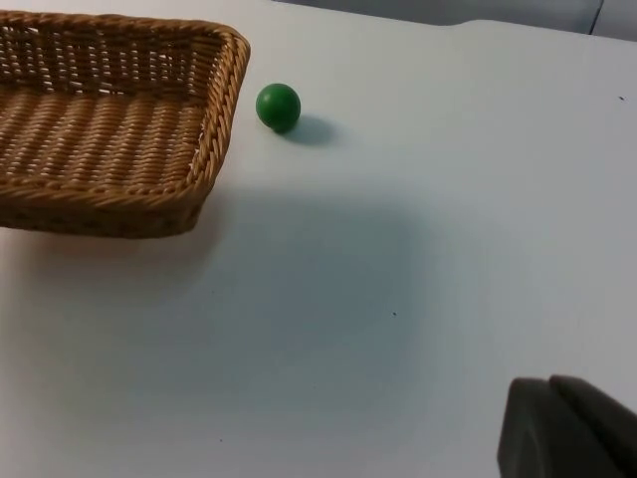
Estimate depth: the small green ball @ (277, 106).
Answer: about 22.4 inches
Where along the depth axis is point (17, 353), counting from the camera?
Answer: about 17.2 inches
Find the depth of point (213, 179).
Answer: about 16.1 inches
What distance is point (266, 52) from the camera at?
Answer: about 27.1 inches
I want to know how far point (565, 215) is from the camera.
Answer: about 20.6 inches
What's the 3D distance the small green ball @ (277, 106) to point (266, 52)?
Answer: about 5.9 inches
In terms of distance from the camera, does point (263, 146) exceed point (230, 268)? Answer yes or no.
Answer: yes
